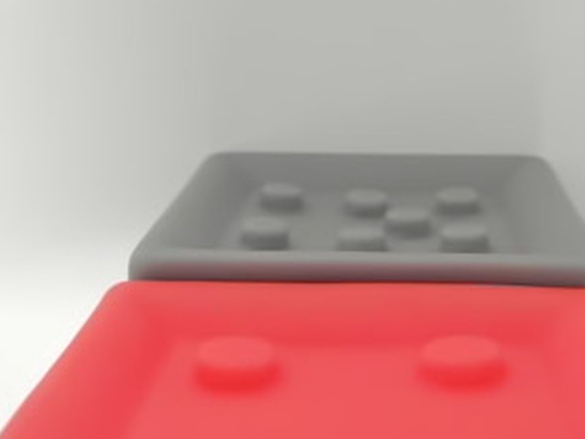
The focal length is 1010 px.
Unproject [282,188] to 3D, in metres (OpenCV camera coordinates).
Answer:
(-0.001, -0.004, 0.146)

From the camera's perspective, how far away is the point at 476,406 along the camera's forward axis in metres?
0.08

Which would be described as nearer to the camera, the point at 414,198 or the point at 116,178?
the point at 414,198

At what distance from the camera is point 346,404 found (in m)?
0.08

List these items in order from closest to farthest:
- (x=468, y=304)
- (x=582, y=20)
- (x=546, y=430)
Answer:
(x=546, y=430) < (x=468, y=304) < (x=582, y=20)

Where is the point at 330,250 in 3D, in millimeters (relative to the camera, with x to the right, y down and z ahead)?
(5, 4, 121)

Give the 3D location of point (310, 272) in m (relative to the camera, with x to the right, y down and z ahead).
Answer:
(0.002, 0.006, 0.112)

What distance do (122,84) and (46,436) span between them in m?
0.09

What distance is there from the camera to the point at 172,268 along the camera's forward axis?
0.373 ft

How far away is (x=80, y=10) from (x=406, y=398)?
9.8cm

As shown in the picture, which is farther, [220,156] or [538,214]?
[220,156]

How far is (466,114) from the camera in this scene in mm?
157

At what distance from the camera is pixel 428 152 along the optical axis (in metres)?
0.16

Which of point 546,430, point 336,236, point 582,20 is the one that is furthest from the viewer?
point 582,20

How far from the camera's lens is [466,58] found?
0.15 m

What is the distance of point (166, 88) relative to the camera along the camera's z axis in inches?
6.36

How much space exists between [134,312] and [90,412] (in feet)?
0.07

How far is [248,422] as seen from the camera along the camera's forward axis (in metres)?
0.08

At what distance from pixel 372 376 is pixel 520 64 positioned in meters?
0.08

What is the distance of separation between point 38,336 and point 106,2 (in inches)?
2.23

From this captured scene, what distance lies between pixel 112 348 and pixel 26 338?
8.9 cm

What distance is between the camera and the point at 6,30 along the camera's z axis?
0.16 metres
